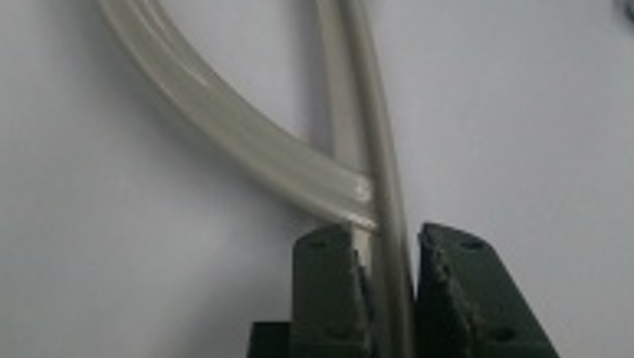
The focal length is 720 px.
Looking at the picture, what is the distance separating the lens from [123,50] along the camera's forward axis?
112mm

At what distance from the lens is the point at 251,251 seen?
0.339 feet

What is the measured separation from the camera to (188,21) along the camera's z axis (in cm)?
12.7

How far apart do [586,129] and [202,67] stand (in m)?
0.071

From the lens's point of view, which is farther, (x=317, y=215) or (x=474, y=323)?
(x=317, y=215)

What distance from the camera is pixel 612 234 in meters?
0.122

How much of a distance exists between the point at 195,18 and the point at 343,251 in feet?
0.184

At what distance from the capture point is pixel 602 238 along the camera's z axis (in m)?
0.120

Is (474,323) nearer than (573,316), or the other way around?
(474,323)

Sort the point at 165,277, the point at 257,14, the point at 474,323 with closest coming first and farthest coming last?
1. the point at 474,323
2. the point at 165,277
3. the point at 257,14

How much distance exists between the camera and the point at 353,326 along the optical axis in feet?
0.256

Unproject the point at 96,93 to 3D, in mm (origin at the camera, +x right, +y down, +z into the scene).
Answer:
(-34, -13, 111)

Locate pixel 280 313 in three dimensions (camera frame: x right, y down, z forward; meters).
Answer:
(-0.005, 0.019, 0.099)

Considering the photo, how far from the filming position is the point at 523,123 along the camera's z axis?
0.129 m

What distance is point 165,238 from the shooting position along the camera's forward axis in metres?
0.101

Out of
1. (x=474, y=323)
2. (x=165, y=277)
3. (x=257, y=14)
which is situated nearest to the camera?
(x=474, y=323)

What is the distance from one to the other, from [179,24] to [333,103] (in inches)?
1.23

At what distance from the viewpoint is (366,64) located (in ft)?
0.398

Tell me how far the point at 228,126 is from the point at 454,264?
4.0 cm

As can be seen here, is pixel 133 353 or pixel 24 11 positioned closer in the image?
pixel 133 353

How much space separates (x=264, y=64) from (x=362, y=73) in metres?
0.018

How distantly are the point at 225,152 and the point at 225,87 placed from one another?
12 millimetres

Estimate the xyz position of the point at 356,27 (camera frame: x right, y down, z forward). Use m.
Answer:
(0.007, -0.026, 0.125)
